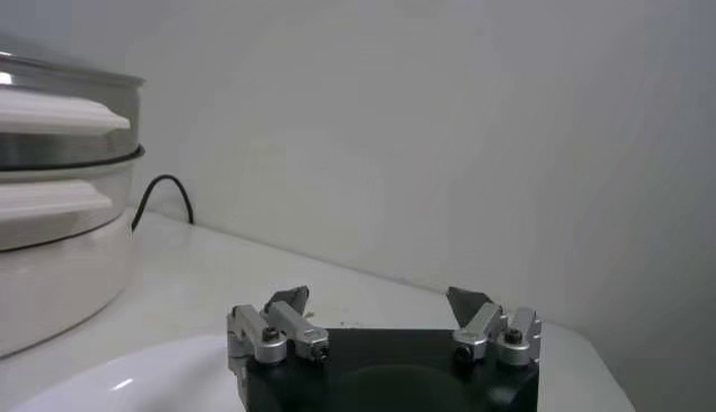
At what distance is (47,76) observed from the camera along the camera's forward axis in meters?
0.242

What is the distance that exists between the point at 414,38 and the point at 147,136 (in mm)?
466

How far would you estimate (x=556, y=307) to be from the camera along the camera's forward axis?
0.478 metres

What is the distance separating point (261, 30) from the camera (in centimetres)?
52.8

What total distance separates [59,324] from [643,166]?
0.603 m

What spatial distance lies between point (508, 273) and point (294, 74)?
1.328 ft

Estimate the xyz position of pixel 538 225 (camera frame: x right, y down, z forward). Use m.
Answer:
(0.224, 0.023, 0.463)

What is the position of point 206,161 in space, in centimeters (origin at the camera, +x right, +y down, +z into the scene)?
(-25.2, -7.4, 59.1)

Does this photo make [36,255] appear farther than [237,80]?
No

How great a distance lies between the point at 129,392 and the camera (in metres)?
0.247

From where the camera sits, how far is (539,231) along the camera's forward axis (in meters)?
0.464

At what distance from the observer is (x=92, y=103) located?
0.858ft

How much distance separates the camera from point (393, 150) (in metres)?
0.499

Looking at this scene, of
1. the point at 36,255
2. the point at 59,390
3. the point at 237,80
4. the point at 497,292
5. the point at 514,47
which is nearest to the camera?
the point at 59,390

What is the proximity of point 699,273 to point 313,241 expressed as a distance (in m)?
0.489

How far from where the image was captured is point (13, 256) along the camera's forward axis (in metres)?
0.257

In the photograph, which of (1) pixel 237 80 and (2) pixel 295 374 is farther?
(1) pixel 237 80

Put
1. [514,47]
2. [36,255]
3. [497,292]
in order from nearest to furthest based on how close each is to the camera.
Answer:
1. [36,255]
2. [514,47]
3. [497,292]

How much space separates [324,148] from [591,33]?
1.151 ft

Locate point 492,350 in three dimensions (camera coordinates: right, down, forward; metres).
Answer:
(0.056, 0.061, 0.155)

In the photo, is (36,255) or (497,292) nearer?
(36,255)

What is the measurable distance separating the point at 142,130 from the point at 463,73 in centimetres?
52.6

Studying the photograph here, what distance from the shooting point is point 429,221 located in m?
0.503
